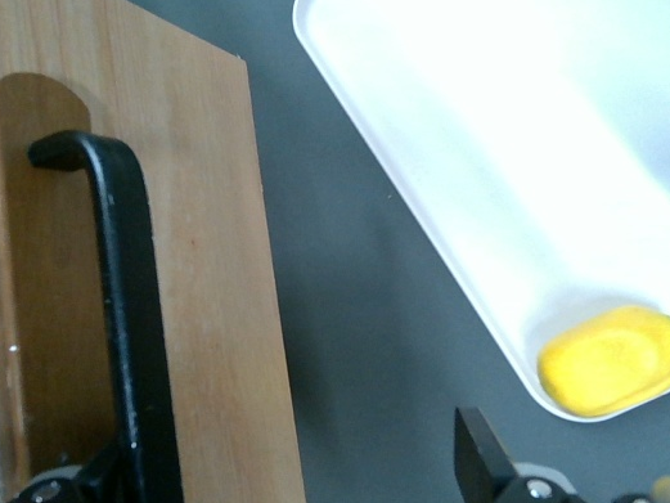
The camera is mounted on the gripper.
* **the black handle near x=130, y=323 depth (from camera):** 121mm
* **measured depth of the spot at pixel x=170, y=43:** 205mm
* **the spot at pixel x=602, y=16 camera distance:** 302mm
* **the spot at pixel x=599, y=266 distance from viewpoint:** 307mm
